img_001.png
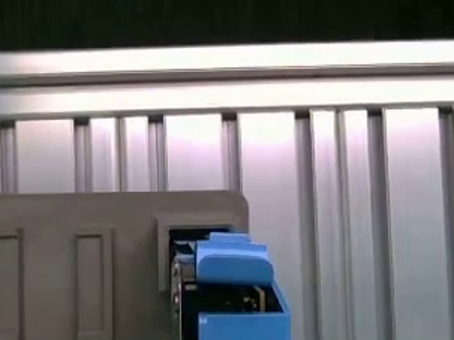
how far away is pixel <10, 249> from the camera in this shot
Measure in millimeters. 290 mm
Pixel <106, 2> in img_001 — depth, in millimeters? 1133 mm
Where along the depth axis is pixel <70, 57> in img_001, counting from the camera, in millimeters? 315 mm
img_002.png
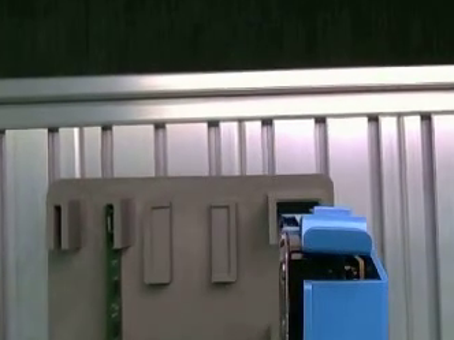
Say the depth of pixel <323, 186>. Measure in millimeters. 387 mm
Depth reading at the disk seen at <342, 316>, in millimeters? 118 mm
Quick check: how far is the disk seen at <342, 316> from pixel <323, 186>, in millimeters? 274 mm
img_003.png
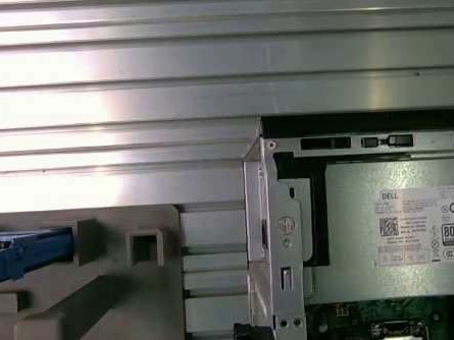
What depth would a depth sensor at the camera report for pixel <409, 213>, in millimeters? 220 mm
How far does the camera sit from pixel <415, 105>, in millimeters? 387 mm
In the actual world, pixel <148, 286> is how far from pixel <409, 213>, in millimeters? 240 mm
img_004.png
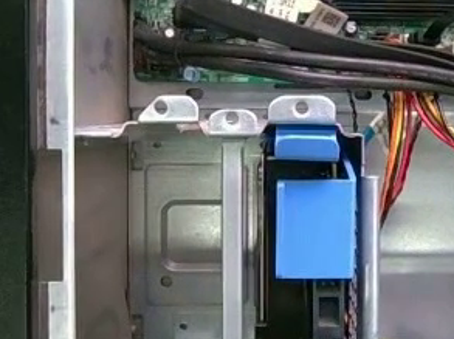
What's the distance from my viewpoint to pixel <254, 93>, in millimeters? 305 mm
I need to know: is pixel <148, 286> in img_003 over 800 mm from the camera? no
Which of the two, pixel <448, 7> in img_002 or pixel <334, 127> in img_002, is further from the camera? pixel <448, 7> in img_002
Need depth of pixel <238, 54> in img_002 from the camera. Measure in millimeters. 1222 mm
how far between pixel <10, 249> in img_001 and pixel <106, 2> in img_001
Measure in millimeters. 925 mm
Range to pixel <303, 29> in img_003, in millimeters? 390 mm
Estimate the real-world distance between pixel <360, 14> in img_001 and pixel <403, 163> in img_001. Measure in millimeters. 922 mm
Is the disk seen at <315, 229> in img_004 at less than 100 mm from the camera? no
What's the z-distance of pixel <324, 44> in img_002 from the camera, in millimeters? 1207 mm
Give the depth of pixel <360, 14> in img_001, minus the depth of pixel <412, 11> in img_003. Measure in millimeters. 795 mm
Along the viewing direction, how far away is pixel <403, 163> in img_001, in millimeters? 331 mm
